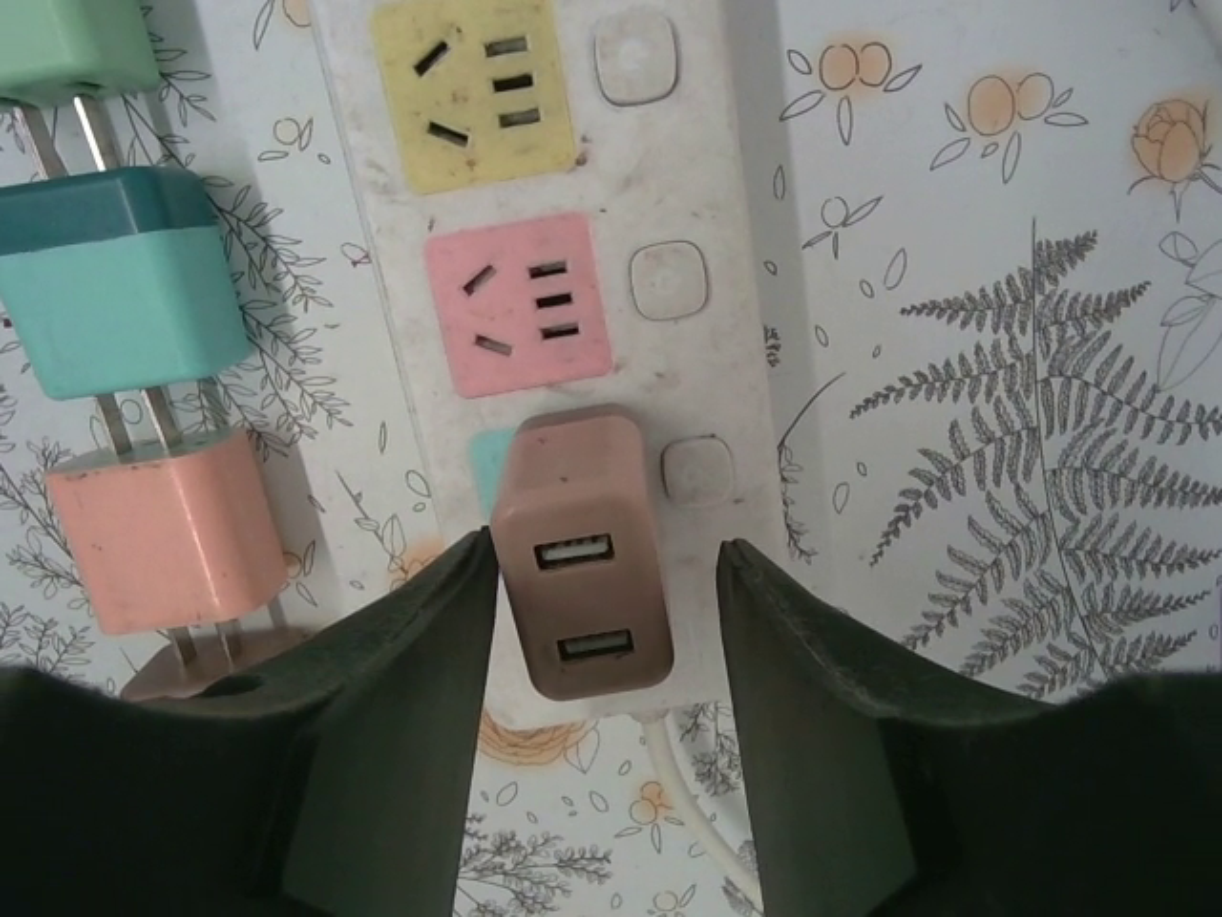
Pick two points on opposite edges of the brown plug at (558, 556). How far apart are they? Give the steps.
Real size ≈ 2.5 cm
Opposite edges: (500, 565), (655, 543)
Apparent size = √((655 - 500)² + (565 - 543)²) = 157 px
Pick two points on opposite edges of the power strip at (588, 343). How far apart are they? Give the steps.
Real size ≈ 7.6 cm
Opposite edges: (402, 368), (760, 321)
Apparent size = √((760 - 402)² + (368 - 321)²) = 361 px
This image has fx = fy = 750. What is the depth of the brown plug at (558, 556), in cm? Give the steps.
Distance from the camera = focal length · real size / apparent size = 750 · 2.5 / 157 = 11.9 cm
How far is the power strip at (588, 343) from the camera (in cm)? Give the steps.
Distance from the camera = focal length · real size / apparent size = 750 · 7.6 / 361 = 15.8 cm
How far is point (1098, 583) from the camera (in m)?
0.21
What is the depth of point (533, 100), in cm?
14.3
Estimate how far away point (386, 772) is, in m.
0.08
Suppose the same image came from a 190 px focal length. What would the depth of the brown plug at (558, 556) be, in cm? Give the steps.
Distance from the camera = focal length · real size / apparent size = 190 · 2.5 / 157 = 3.0 cm
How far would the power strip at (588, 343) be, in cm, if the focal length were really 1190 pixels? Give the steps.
Distance from the camera = focal length · real size / apparent size = 1190 · 7.6 / 361 = 25.1 cm
